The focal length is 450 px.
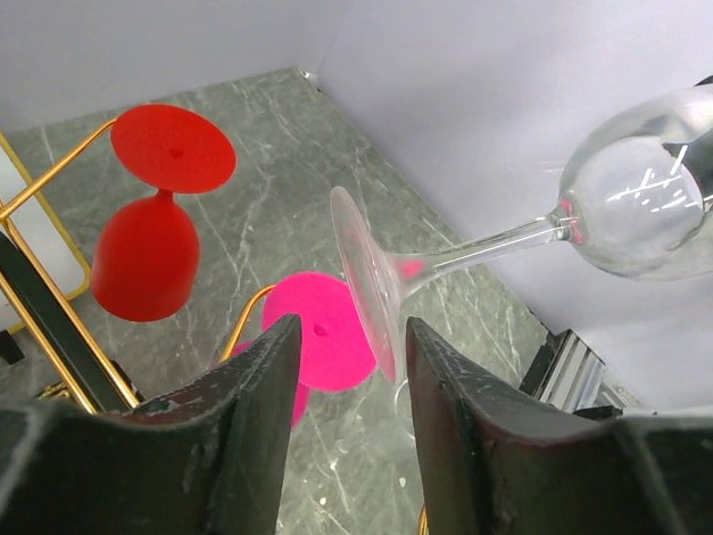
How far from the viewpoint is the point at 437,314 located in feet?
2.311

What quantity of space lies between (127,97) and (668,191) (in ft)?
2.222

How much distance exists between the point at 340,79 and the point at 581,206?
80.8 centimetres

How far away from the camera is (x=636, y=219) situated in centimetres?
15.7

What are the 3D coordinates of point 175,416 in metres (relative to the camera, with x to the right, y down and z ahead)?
(-0.030, 0.025, 0.073)

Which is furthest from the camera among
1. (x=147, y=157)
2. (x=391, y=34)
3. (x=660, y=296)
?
(x=391, y=34)

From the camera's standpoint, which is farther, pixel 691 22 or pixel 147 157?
pixel 691 22

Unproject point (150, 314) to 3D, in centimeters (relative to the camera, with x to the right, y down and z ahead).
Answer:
(-17.1, 3.9, 36.9)

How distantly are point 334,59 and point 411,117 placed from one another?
0.195m

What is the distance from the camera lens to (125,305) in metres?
0.353

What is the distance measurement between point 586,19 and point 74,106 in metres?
0.694

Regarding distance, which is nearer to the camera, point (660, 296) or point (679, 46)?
point (679, 46)

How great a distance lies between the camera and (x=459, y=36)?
71.2 cm

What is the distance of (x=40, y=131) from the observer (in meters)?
0.552

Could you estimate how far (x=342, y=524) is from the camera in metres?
0.478

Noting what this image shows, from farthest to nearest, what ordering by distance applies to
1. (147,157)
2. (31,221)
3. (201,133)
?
(31,221) > (201,133) > (147,157)

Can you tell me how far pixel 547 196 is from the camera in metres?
0.747

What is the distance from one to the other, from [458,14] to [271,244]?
1.533ft

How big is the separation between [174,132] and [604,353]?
831mm

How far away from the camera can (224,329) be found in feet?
1.742

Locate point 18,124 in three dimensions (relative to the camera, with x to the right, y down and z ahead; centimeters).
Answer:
(-41.0, -17.3, 53.5)

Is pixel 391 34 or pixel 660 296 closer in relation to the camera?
pixel 660 296

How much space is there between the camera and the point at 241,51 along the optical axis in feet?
2.374
